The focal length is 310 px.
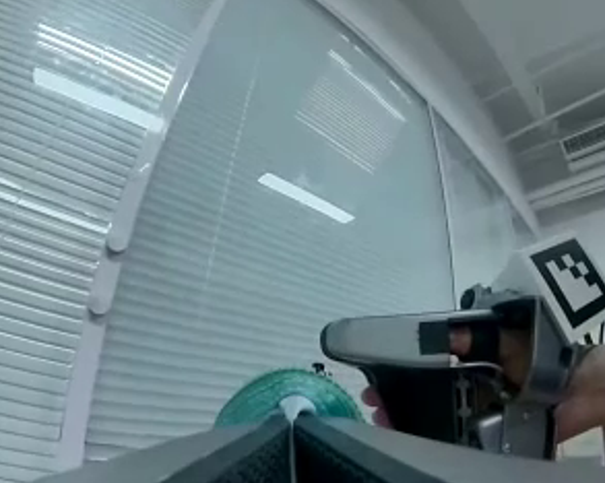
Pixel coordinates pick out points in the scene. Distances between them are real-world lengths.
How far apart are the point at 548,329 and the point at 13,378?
56.9 centimetres

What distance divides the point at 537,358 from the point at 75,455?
508 millimetres

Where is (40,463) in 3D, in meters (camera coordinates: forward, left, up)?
(0.285, 0.355, -0.303)

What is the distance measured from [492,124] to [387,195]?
89.02 inches

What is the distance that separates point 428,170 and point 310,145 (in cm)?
66.7

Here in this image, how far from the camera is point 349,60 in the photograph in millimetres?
1124

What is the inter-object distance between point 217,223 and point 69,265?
0.28m

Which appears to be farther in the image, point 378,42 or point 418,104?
point 418,104

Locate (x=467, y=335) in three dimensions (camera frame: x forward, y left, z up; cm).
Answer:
(17.0, -9.8, -5.5)

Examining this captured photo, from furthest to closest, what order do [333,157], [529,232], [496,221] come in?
1. [529,232]
2. [496,221]
3. [333,157]

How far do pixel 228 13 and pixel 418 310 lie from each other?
1049 mm

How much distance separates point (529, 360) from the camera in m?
0.15

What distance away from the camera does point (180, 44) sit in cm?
63.0

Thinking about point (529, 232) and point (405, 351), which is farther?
point (529, 232)

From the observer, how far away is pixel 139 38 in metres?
0.57

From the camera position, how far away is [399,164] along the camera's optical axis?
1106 mm

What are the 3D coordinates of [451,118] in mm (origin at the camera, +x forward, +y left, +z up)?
(1654, -855, 708)

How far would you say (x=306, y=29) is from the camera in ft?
3.28

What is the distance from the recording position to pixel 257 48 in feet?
2.63

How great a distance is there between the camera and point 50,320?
14.08 inches

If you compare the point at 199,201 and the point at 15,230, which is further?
the point at 199,201

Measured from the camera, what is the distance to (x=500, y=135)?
2.62 metres

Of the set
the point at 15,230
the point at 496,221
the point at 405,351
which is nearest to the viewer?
the point at 405,351
